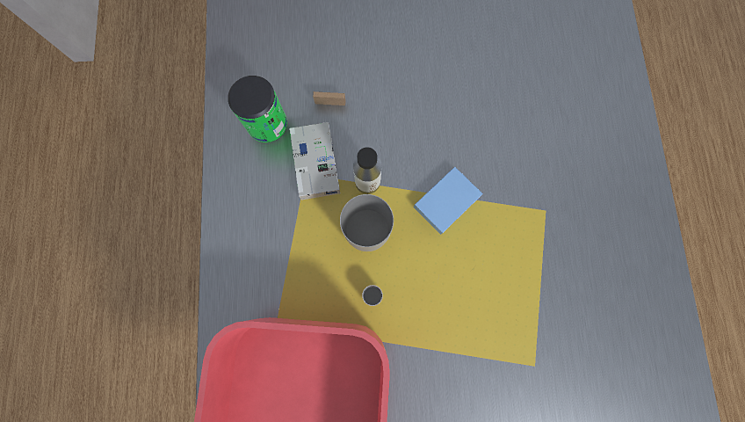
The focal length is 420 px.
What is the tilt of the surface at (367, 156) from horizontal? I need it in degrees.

0

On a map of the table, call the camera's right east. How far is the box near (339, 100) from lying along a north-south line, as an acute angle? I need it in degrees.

88

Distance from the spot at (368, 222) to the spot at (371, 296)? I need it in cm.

12.5

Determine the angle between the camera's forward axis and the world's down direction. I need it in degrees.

12

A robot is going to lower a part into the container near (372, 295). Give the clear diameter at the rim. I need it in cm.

3.0

